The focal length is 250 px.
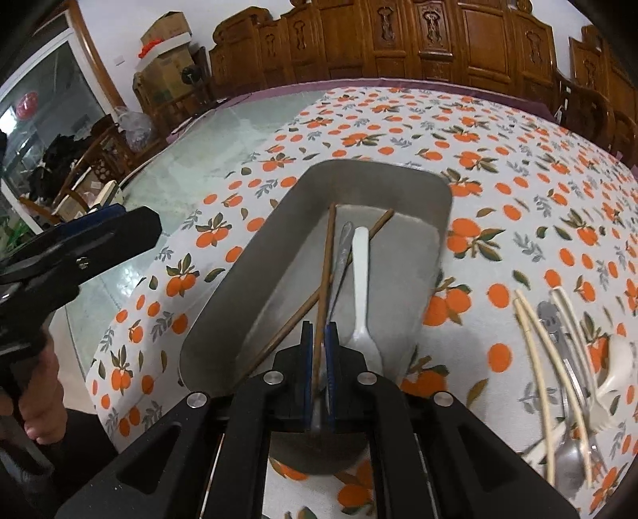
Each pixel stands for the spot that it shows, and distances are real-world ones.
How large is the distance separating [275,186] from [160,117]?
1.642 m

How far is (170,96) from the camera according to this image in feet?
3.849

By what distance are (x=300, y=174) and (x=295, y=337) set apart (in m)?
0.207

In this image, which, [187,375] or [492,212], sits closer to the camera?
[187,375]

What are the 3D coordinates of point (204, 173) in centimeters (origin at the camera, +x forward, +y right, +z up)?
(39.5, -20.8, 17.8)

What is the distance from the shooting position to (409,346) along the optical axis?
0.495ft

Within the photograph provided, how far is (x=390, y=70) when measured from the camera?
32.73 inches

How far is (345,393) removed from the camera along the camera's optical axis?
0.074 meters

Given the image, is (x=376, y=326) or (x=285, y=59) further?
(x=285, y=59)

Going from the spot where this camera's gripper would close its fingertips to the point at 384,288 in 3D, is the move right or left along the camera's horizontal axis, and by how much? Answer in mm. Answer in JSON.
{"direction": "right", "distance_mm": 49}

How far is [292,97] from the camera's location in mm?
545

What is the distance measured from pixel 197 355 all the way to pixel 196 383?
0.77 inches

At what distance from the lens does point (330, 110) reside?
416mm

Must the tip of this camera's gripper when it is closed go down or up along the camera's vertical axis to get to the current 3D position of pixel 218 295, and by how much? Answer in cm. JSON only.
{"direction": "up", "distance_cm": 2.0}

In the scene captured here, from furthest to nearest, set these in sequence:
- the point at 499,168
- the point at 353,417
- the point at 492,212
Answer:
the point at 499,168
the point at 492,212
the point at 353,417

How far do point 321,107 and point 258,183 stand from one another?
10.56 inches

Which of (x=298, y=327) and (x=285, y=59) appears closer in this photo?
(x=298, y=327)

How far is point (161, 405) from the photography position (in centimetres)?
16.3

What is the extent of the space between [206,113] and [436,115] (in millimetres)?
799

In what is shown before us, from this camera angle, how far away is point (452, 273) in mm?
172

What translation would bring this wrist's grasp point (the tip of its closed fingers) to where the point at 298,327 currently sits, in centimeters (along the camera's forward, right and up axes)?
(4.9, -1.5, -0.7)

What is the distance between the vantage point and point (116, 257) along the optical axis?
0.073 metres

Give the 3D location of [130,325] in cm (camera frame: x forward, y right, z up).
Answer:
(22.6, -22.4, -6.8)

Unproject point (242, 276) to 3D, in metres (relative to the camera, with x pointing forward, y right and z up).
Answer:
(0.166, -0.052, -0.005)

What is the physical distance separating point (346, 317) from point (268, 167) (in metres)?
0.250

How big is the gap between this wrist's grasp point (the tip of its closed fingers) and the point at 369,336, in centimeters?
4.5

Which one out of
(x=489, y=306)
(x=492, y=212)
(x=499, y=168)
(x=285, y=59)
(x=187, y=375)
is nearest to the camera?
(x=187, y=375)
